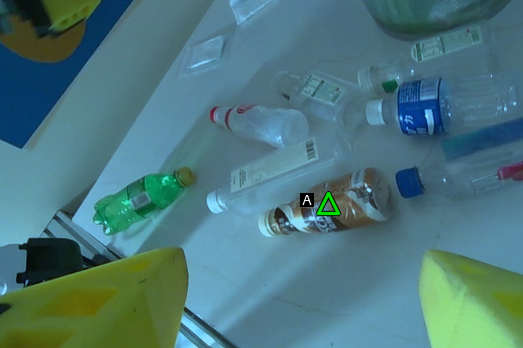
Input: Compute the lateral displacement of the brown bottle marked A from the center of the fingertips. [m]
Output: It's 0.028 metres right.
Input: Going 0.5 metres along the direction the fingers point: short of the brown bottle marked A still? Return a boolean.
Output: false
